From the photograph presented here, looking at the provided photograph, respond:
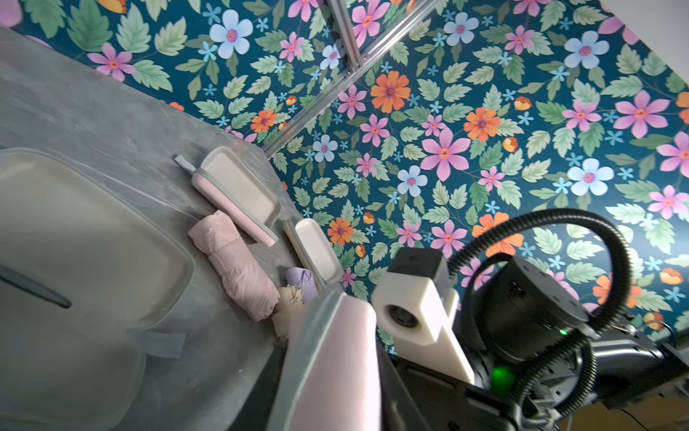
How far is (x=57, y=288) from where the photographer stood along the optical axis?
201 mm

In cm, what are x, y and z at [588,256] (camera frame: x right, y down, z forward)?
(65.5, 9.3, 61.3)

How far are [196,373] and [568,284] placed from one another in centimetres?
84.6

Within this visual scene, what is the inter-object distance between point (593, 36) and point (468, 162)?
393 mm

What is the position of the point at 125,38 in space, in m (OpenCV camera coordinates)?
(-0.330, -0.267, 0.383)

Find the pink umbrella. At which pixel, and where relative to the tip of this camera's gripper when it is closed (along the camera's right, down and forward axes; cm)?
[235, 265], offset (-13.7, 1.3, 24.3)

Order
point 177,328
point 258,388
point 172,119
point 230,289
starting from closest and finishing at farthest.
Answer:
point 258,388 < point 177,328 < point 230,289 < point 172,119

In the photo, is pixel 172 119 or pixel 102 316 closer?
pixel 102 316

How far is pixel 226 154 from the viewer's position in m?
0.480

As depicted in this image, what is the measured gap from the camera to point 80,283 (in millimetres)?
216

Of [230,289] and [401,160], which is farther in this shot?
[401,160]

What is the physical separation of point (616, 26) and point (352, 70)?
65.5 cm

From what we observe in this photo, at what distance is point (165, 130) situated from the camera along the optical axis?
43.9cm

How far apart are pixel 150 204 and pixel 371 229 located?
0.598m

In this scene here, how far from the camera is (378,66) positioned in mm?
768

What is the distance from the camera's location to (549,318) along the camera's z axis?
16.1 centimetres

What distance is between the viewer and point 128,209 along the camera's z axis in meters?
0.259

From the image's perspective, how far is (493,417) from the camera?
0.129m
